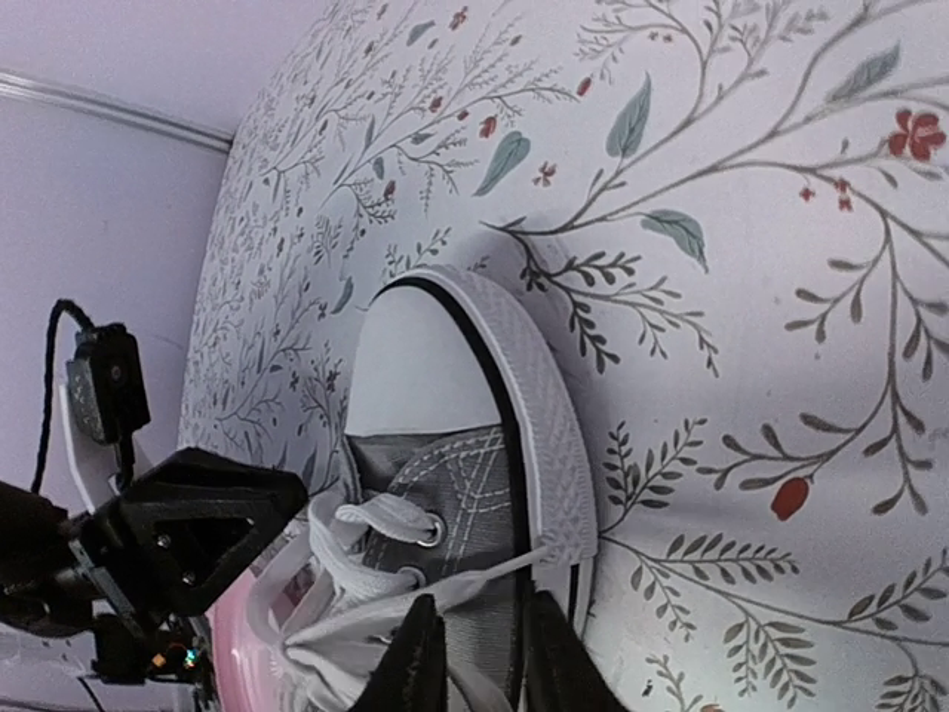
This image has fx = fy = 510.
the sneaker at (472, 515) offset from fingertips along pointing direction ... 30 mm
